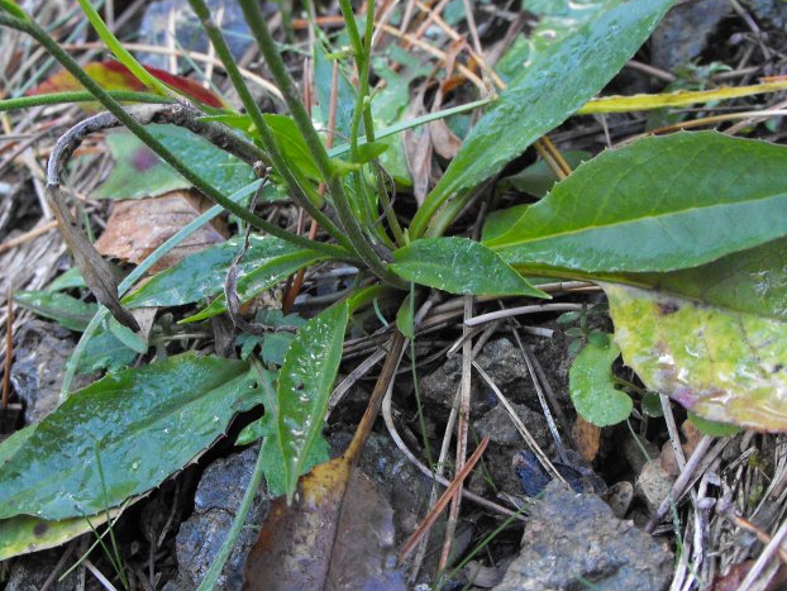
Q1. Planning a pinch grasp on the fallen dead leaf located at (156,228): how wide is it in centimeters? Tell me briefly.
A1. Maybe 1.7 centimeters.

Q2. I want to know how far the fallen dead leaf located at (156,228) is from the camera. [centimeters] Tell me briefly.
A2. About 29.3 centimeters.

